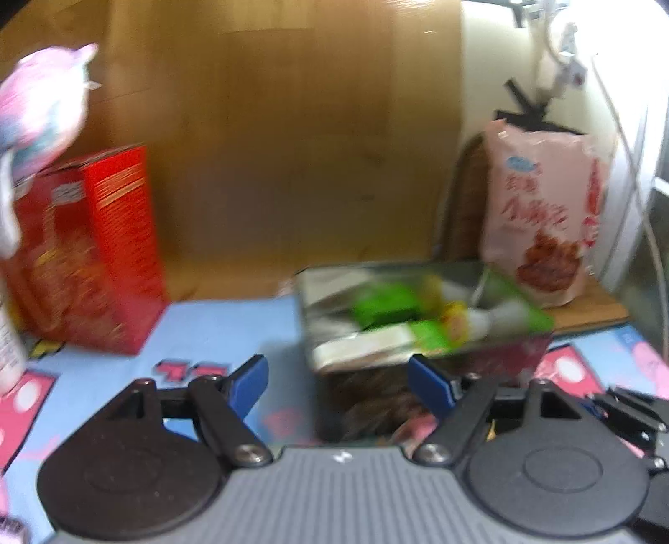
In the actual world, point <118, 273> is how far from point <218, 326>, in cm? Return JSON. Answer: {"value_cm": 12.5}
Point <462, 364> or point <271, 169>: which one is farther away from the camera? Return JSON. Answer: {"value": "point <271, 169>"}
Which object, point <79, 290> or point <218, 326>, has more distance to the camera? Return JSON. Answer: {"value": "point <218, 326>"}
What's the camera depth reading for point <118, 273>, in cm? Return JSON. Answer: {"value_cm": 23.4}
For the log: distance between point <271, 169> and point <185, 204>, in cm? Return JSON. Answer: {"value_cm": 11.1}
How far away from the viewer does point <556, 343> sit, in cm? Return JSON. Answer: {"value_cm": 31.7}
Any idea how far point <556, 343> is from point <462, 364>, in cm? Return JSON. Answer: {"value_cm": 22.2}
